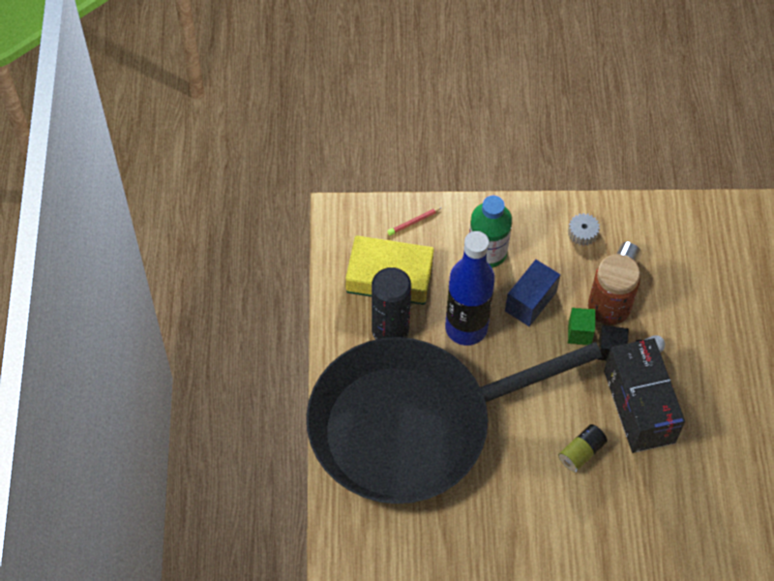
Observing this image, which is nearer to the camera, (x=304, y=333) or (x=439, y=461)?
(x=439, y=461)

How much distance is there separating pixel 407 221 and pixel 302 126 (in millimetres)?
922

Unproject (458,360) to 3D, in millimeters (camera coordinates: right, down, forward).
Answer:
(96, 94, 2050)

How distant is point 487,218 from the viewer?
2.085m

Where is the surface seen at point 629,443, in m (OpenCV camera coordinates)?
(0.324, 0.204, 2.037)

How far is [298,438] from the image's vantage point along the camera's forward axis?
2738 mm

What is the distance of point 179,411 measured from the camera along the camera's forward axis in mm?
2762

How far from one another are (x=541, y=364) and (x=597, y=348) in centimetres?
7.8

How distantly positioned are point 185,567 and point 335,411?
70.0cm

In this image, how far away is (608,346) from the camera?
2.073m

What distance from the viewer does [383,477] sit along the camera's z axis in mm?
2011

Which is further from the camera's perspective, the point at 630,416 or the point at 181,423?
the point at 181,423

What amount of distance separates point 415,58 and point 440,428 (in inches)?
50.90

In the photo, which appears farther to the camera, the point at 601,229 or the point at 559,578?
the point at 601,229

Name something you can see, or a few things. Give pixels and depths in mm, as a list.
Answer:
- bottle [493,227]: 2089 mm
- box [643,395]: 1996 mm

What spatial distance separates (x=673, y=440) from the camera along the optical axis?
2029 mm

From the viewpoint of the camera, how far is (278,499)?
2.681m

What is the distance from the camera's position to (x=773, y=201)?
2.232 metres
